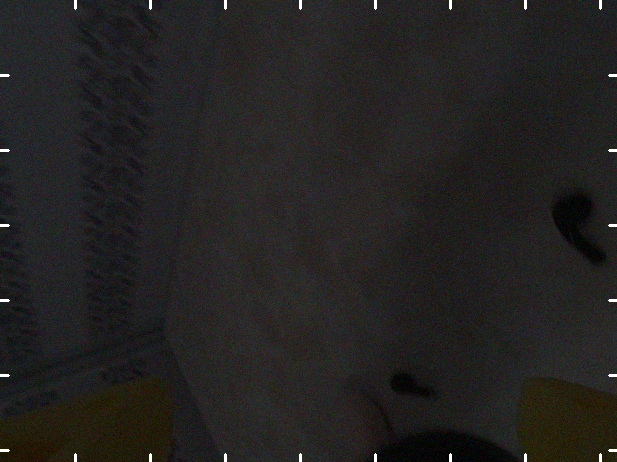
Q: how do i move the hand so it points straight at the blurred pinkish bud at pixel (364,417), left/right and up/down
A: right 16 millimetres, then down 208 millimetres
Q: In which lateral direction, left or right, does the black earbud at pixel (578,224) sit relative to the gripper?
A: right
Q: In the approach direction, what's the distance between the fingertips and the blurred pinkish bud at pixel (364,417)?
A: about 183 millimetres
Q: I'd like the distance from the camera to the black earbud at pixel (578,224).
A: about 204 millimetres
